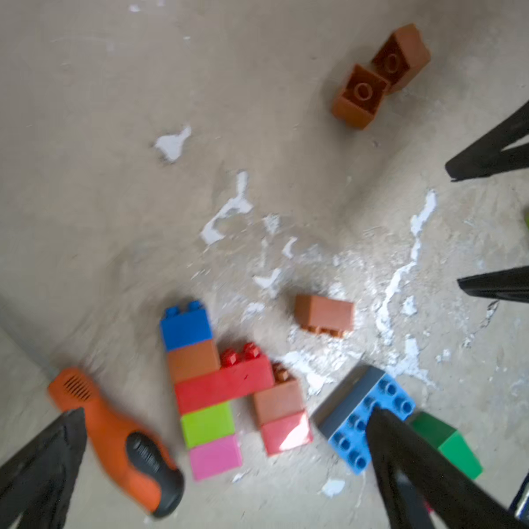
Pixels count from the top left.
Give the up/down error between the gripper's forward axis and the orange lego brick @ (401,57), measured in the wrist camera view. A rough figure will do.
It's 12 centimeters up.
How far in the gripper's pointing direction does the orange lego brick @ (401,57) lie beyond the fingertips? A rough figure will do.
The orange lego brick @ (401,57): 21 centimeters.
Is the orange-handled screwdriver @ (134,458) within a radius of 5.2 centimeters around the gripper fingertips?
no
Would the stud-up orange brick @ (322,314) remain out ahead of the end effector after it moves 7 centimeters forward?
yes
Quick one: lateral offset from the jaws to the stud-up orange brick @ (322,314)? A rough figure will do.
Just about 6 centimeters right.
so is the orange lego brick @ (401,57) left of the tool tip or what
no
